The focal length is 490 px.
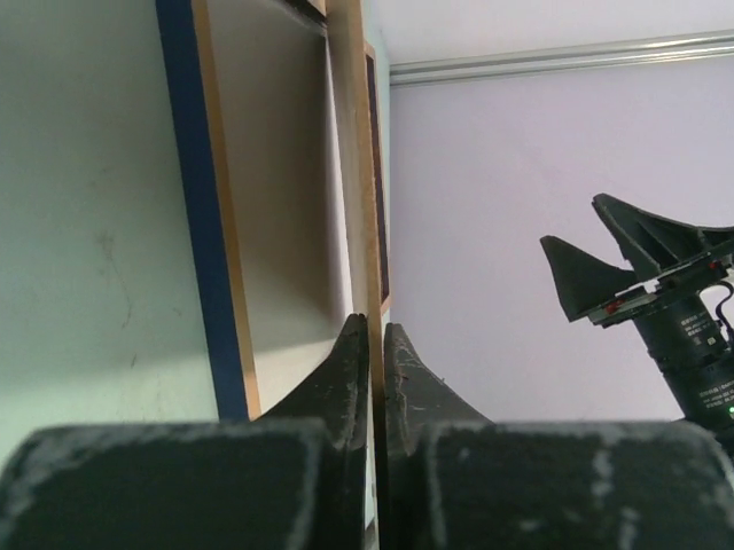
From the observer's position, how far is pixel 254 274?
332 millimetres

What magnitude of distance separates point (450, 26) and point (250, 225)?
0.578 m

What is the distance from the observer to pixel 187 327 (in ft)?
0.845

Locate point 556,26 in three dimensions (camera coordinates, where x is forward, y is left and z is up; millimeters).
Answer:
(740, -291, 381)

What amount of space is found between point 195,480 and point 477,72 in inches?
35.64

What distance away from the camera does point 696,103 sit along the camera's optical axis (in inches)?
29.95

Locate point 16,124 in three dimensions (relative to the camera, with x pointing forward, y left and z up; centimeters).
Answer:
(16.7, 11.6, 5.0)

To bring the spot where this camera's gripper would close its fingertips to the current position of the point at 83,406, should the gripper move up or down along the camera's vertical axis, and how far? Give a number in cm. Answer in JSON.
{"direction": "down", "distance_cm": 3.2}

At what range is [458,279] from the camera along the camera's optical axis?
816 mm

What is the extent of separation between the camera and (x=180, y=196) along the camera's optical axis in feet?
0.838

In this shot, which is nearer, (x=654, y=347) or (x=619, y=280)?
(x=654, y=347)

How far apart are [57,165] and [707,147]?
878 mm

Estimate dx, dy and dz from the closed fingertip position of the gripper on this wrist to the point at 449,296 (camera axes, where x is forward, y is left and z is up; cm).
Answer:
(66.7, -13.2, -1.7)

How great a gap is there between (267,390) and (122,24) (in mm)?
230

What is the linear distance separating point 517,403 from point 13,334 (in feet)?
2.388

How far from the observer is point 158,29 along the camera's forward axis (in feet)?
0.793

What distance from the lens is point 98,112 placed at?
202 millimetres

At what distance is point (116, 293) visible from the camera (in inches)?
8.24

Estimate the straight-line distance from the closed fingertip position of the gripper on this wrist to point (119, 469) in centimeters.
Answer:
11.9

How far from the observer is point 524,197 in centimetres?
80.7

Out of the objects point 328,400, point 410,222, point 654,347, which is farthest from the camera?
point 410,222

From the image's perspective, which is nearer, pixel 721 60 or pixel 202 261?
pixel 202 261

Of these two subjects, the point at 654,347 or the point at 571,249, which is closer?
the point at 654,347

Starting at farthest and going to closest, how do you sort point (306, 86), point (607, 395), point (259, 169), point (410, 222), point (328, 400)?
point (410, 222) → point (607, 395) → point (306, 86) → point (259, 169) → point (328, 400)

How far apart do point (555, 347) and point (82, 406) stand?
2.330ft

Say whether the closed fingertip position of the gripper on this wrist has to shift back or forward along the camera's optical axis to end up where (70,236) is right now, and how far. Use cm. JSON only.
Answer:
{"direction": "forward", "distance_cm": 3.8}

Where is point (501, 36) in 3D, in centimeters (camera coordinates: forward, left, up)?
(76.4, -21.2, 37.6)
